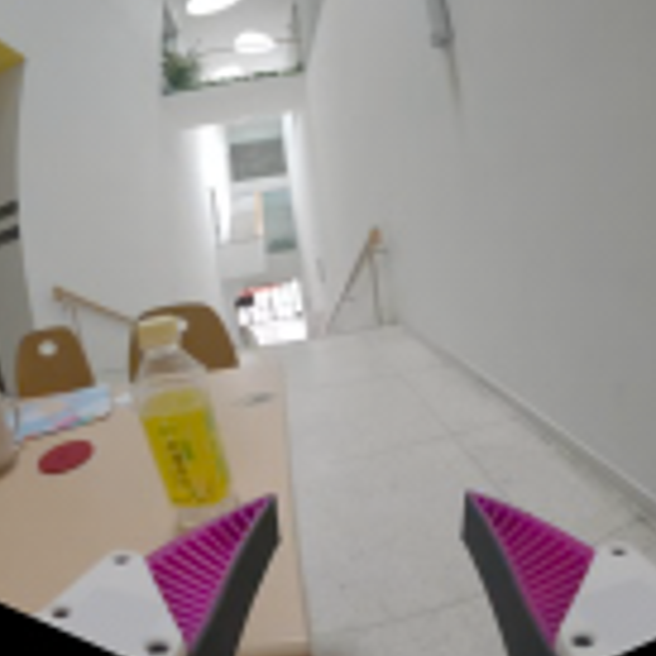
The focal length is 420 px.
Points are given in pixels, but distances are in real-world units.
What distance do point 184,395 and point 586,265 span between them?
148.2 cm

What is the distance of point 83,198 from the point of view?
13.309 ft

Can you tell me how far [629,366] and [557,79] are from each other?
1.084 metres

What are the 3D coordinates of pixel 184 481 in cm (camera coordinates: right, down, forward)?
(-12.0, 12.3, 31.3)

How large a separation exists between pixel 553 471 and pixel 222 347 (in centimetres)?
137.3

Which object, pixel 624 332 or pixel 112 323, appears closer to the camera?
pixel 624 332

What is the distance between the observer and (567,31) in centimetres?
100.9

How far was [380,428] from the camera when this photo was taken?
7.067 feet

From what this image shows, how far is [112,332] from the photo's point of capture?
15.279 feet

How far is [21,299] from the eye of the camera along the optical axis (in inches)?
124.53

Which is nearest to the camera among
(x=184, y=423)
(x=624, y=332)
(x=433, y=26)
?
(x=184, y=423)

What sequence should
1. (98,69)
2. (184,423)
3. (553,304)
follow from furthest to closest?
(98,69) > (553,304) > (184,423)

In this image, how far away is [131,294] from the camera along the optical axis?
514.5cm

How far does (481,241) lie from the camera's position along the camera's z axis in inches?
82.29

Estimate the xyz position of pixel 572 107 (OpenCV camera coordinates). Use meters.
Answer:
(0.847, -0.807, 1.156)

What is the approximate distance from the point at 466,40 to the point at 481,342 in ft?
5.571

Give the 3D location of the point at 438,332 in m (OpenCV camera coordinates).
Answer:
(0.796, 0.031, 2.975)

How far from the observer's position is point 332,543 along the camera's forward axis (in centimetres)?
136.0

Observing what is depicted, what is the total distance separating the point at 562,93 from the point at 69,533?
1.750 metres

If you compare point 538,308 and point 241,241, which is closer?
point 538,308

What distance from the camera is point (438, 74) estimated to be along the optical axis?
81.88 inches

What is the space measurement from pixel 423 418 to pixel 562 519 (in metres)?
1.028
